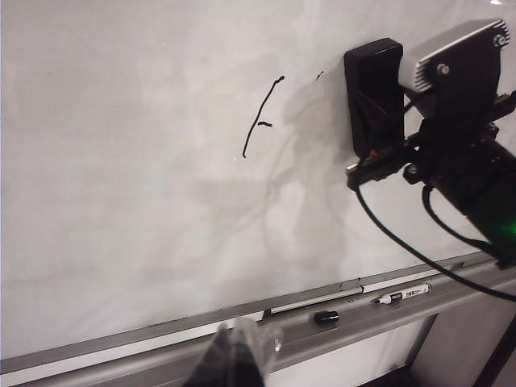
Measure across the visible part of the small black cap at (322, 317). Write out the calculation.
Physical size ~ 3.9 cm
Opposite edges: (312, 319), (337, 315)
Size in pixels = sqrt((337 - 312)**2 + (319 - 315)**2) = 25 px
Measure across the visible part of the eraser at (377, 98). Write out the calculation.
Physical size ~ 5.6 cm
Opposite edges: (347, 99), (403, 98)
Size in pixels = sqrt((403 - 347)**2 + (99 - 98)**2) = 56 px
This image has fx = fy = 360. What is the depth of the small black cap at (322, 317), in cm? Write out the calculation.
Distance from the camera = focal length * physical size / size in pixels = 360 * 3.9 / 25 = 56.2 cm
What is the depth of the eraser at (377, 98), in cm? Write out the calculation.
Distance from the camera = focal length * physical size / size in pixels = 360 * 5.6 / 56 = 36.0 cm
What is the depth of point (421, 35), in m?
0.393
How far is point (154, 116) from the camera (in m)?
0.298
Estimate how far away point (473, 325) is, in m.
1.316
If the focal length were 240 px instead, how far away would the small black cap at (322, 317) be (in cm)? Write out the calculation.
Distance from the camera = focal length * physical size / size in pixels = 240 * 3.9 / 25 = 37.4 cm
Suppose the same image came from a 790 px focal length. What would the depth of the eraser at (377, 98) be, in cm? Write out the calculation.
Distance from the camera = focal length * physical size / size in pixels = 790 * 5.6 / 56 = 79.0 cm
